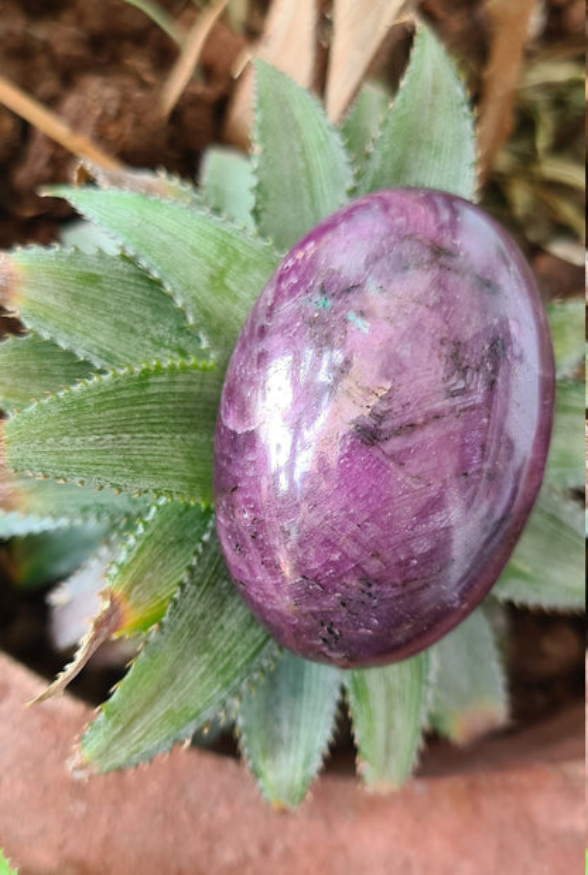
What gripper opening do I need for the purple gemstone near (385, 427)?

Roughly 3.8cm

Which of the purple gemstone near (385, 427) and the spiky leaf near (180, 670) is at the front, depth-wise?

The purple gemstone

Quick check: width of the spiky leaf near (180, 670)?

Roughly 1.3cm

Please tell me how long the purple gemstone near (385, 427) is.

Roughly 5.6cm

